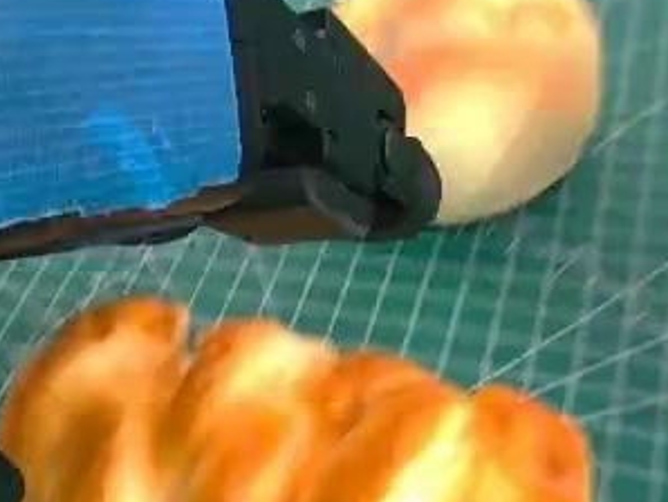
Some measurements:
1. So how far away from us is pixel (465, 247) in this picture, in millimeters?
233 mm
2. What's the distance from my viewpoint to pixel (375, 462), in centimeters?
14.5 cm
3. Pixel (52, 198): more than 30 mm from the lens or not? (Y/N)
Y
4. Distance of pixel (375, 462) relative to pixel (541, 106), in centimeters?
10.9 cm
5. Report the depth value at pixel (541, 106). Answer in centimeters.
21.9 cm
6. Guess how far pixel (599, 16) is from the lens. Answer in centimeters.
29.4 cm
